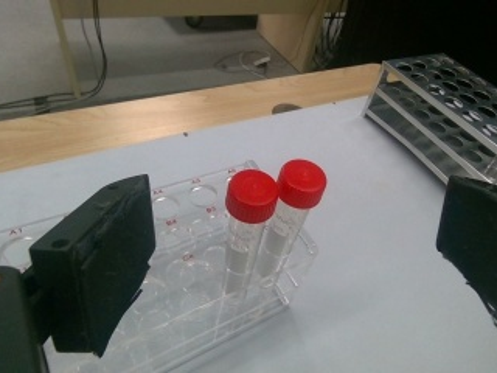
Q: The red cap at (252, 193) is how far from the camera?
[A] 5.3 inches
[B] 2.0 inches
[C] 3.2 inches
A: A
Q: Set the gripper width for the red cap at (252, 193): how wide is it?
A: 0.8 inches
